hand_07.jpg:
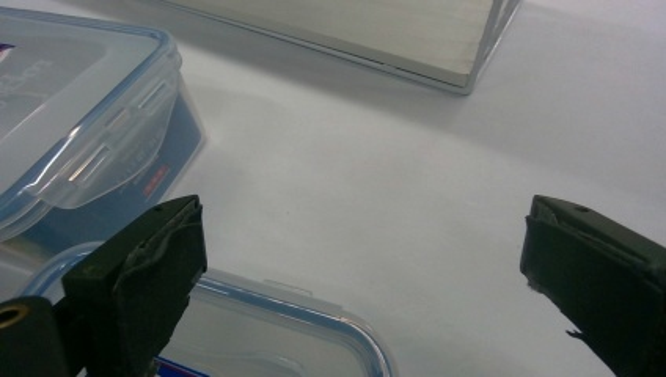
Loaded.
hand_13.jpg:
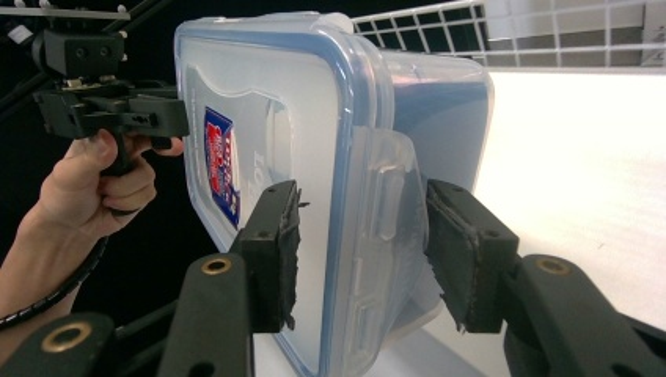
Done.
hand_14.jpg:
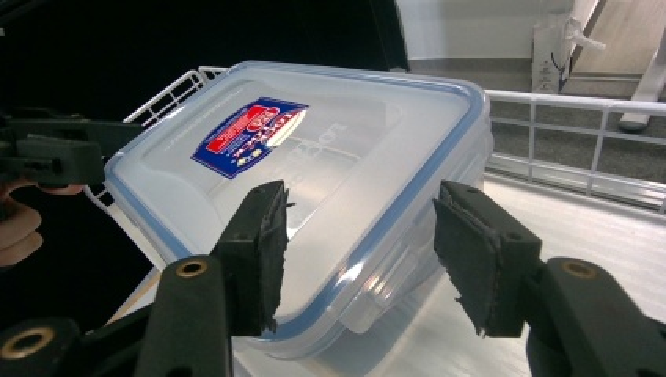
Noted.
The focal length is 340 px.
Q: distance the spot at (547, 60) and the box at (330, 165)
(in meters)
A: 1.549
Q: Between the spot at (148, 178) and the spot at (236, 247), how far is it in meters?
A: 0.132
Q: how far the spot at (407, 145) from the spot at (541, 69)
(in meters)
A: 1.566
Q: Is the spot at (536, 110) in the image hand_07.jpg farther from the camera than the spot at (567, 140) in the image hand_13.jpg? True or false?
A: false
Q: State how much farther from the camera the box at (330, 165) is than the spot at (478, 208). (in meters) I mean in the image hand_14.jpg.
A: 0.034
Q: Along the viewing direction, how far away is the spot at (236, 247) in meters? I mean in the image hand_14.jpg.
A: 0.069
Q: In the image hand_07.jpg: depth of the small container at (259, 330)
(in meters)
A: 0.149
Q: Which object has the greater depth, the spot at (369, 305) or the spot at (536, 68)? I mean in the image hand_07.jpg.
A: spot at (536, 68)
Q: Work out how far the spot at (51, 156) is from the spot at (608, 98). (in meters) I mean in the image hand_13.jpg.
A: 1.276
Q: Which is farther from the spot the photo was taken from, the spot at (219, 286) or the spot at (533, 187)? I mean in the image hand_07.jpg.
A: spot at (533, 187)
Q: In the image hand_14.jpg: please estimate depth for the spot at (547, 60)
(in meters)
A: 1.322
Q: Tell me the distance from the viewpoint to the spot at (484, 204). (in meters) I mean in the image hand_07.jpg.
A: 0.181
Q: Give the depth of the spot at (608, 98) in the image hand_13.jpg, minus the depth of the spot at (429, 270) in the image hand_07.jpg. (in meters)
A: 0.263
